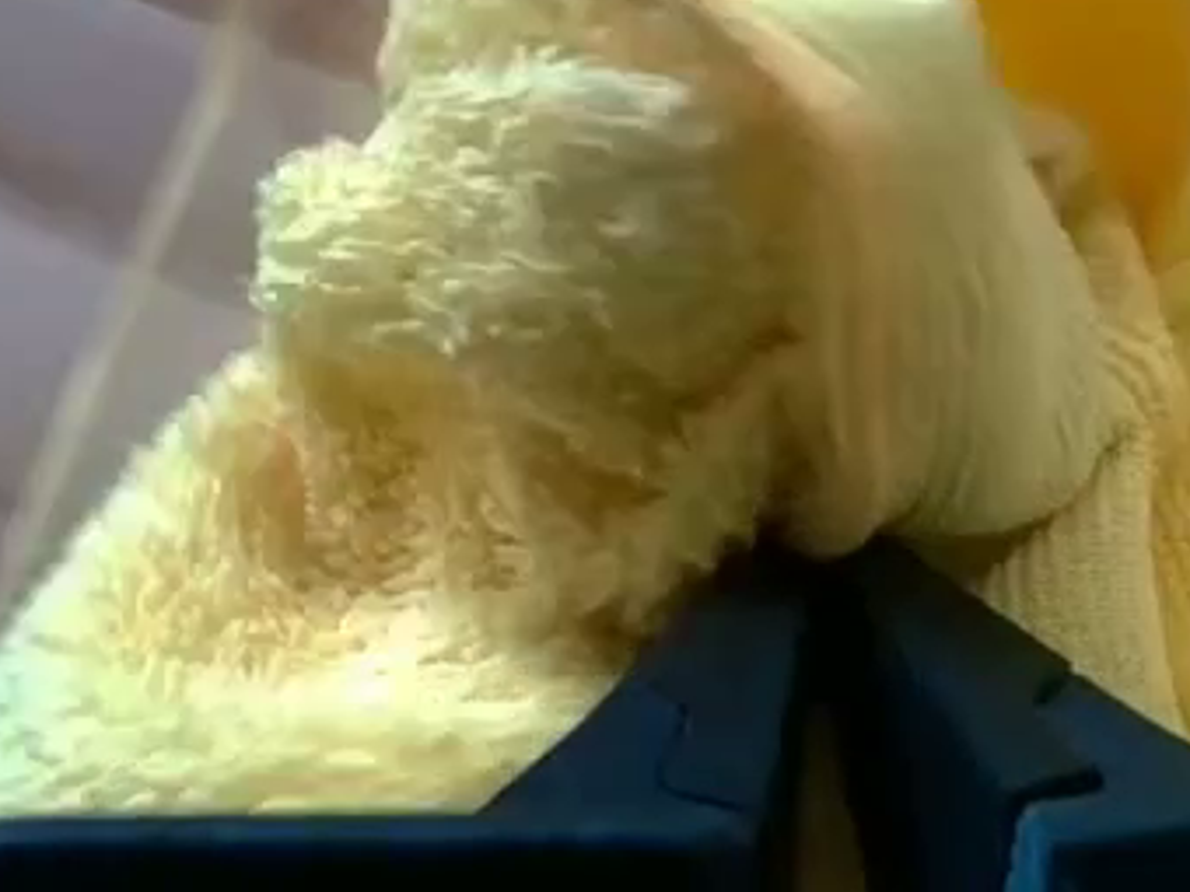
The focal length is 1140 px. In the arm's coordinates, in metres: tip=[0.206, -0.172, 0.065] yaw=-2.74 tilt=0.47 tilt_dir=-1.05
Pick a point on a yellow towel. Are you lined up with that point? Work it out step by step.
Yellow towel: at (855, 225)
Spot straight below the gripper: (810, 548)
Error right in the picture: about 0.001 m
Error up in the picture: about 0.028 m
Picture right, in the arm's axes = (cos(yaw), sin(yaw)) = (cos(-2.74), sin(-2.74)) = (-0.920, -0.391)
Picture up, in the arm's axes = (-sin(yaw), cos(yaw)) = (0.391, -0.920)
Move = error right * picture right + error up * picture up = 0.001 * (-0.920, -0.391) + 0.028 * (0.391, -0.920) = (0.010, -0.026) m
New position = tip + move = (0.206, -0.172) + (0.010, -0.026) = (0.216, -0.198) m
Length of the move = sqrt(0.010^2 + (-0.026)^2) = 0.028 m
Lined up (within 0.02 m)? 0.028 >= 0.02, so no
